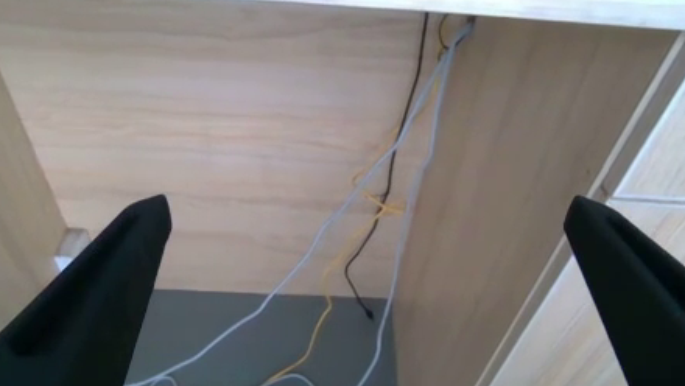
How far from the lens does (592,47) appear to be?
43.5 cm

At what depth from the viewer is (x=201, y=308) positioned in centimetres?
123.9

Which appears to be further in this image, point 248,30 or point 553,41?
point 248,30

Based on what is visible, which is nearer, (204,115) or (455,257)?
(455,257)

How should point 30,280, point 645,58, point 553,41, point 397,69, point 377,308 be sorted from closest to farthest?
1. point 645,58
2. point 553,41
3. point 397,69
4. point 30,280
5. point 377,308

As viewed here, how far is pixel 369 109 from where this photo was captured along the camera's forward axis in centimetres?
93.0

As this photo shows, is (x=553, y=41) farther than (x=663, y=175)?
Yes

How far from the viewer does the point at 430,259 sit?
36.16 inches

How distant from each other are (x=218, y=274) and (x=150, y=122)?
0.426 metres

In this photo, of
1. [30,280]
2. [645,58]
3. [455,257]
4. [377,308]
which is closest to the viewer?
[645,58]

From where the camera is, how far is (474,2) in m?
0.275

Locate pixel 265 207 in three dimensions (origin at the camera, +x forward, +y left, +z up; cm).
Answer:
(109.1, 15.6, -3.2)

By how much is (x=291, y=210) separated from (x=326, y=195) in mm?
85

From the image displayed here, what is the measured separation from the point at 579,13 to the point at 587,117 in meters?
0.167

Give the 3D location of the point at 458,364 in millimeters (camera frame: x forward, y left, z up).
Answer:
(720, -160, -236)

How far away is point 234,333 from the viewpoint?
119.7 centimetres

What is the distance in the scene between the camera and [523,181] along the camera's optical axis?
55.0cm

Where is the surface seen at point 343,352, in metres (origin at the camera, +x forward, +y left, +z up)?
(1.182, -0.003, -0.360)

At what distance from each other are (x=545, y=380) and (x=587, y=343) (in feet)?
0.277

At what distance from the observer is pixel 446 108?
0.871 m

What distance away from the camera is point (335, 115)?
0.940m

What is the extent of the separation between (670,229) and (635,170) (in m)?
0.068

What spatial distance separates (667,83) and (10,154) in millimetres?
973
